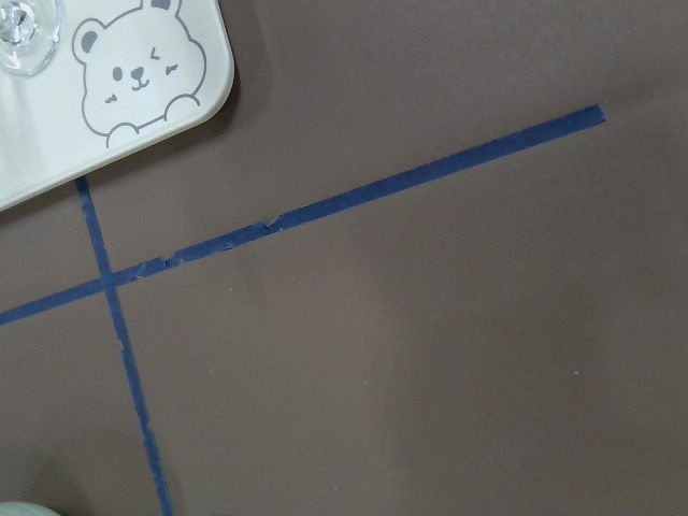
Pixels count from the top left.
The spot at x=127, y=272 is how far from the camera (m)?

0.344

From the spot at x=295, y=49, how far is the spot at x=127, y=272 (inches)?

7.4

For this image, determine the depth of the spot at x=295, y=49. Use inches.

11.8

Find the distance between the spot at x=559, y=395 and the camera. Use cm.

26.3

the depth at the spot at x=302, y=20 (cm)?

29.8

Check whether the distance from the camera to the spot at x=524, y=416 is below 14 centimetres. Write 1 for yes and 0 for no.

0

